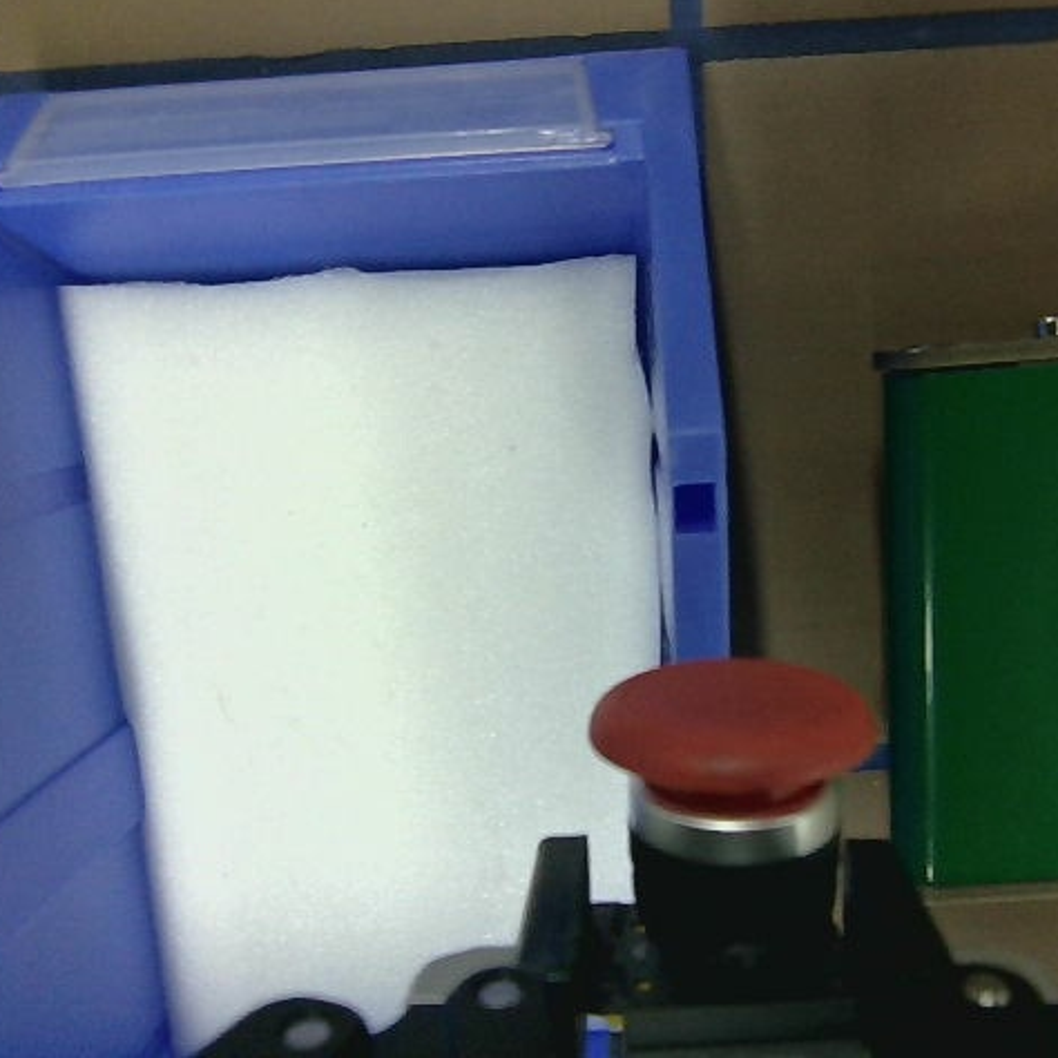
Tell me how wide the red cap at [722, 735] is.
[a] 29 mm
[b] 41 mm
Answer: b
